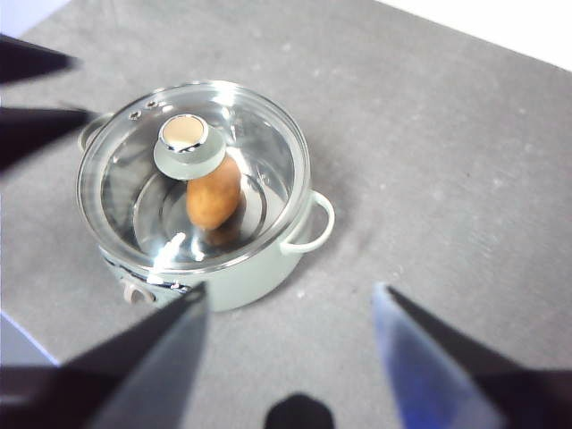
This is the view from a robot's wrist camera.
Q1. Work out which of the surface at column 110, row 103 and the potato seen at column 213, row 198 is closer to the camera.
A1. The potato seen at column 213, row 198.

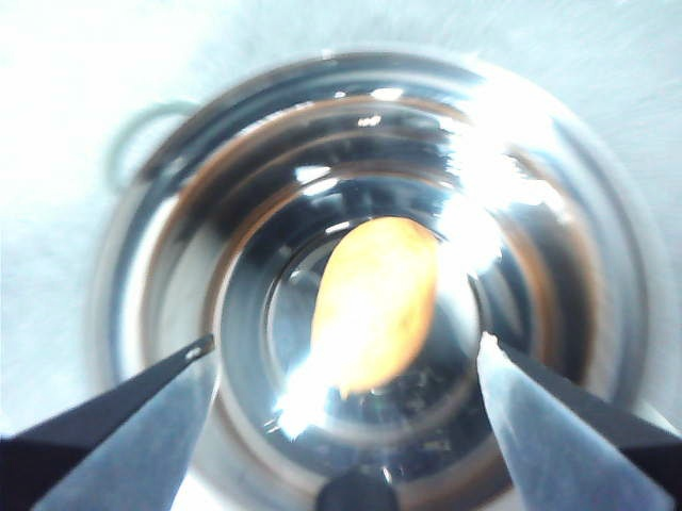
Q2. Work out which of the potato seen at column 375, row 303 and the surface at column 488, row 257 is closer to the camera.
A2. The potato seen at column 375, row 303.

